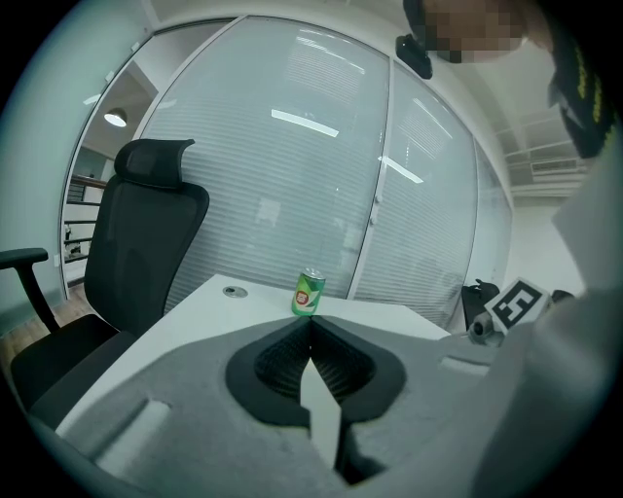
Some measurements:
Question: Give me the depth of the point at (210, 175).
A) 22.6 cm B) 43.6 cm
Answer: B

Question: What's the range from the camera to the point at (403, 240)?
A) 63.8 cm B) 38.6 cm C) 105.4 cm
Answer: A

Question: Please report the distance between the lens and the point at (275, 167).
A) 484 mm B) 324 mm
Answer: A

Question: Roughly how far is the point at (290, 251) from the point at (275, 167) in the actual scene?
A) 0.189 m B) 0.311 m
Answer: B

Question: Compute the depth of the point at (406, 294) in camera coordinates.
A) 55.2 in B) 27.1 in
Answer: B

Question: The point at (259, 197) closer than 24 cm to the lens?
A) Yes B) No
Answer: B

